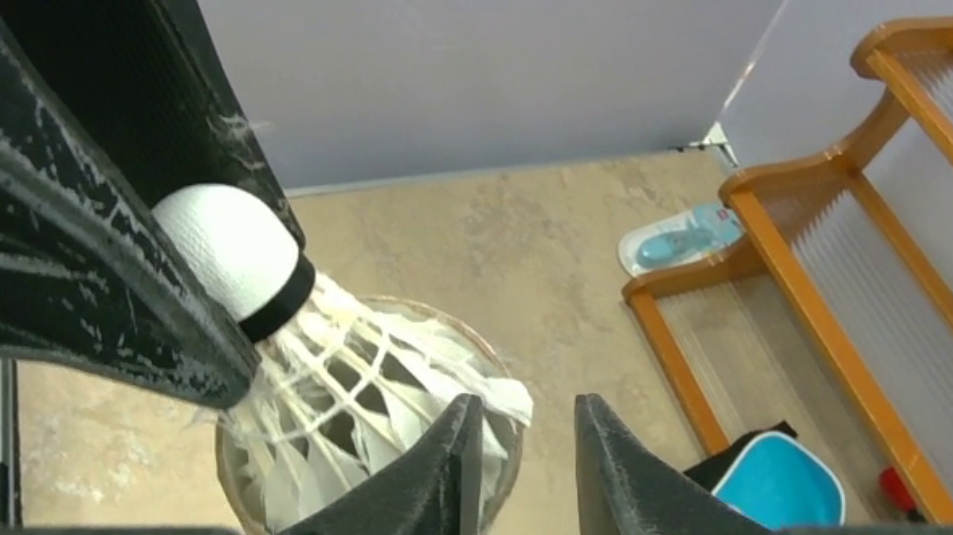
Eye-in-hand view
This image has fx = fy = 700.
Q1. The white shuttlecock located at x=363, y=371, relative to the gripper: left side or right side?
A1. My answer: left.

